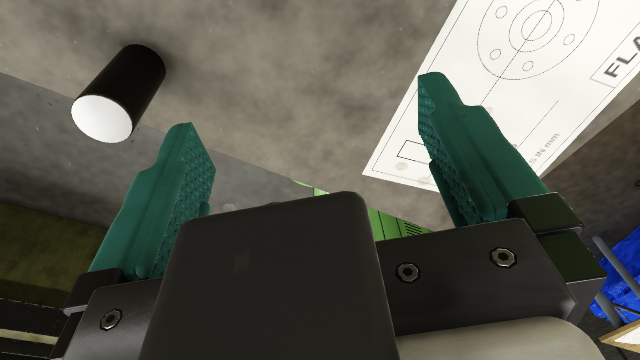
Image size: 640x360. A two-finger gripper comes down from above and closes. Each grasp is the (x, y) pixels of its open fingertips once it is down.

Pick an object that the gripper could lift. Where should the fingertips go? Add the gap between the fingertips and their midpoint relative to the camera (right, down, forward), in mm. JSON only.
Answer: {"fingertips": [[76, 71], [156, 122]], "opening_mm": 62, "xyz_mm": [-153, -62, 272]}

